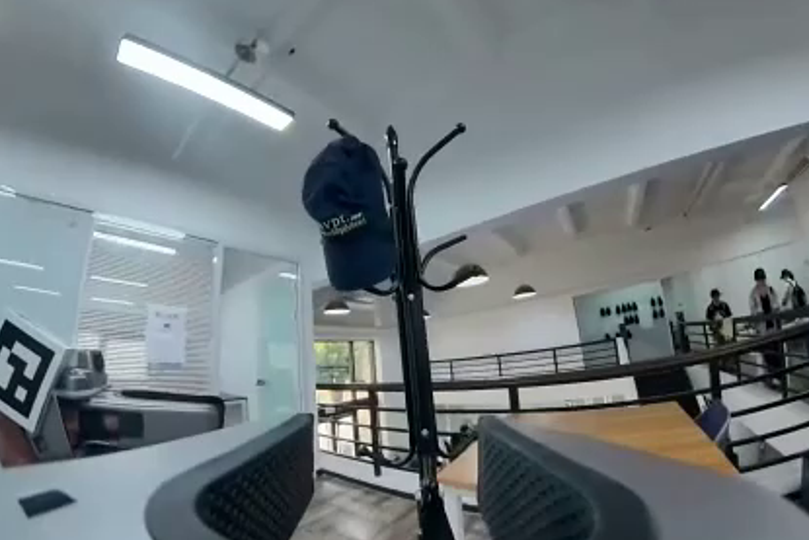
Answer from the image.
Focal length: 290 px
Along the viewing direction, how far away is the cap at pixel (x=344, y=197), in centimetres?
Answer: 44.7 centimeters
Edge to edge, how wide is the cap at pixel (x=344, y=197), in centimetres?
Answer: 11.2 centimeters
How long is the cap at pixel (x=344, y=197) please, in centimetres?
Answer: 24.5 centimeters
